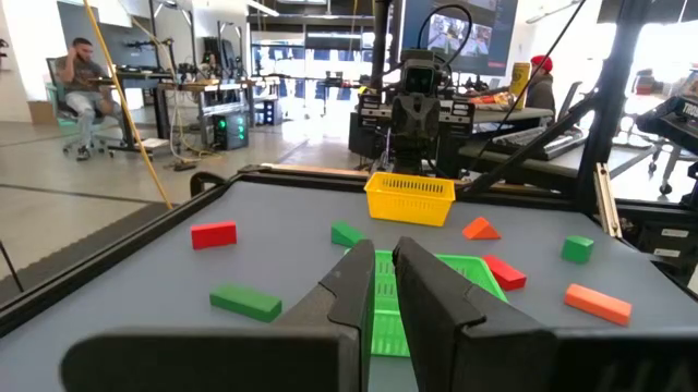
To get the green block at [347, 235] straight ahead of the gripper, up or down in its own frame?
Down

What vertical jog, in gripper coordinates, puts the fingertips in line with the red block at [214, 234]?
Down 16.1 cm

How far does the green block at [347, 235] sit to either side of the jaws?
Left 1.8 cm

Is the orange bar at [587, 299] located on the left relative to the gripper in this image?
No

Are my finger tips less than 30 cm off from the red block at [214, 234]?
No

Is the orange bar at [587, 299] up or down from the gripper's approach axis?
Down

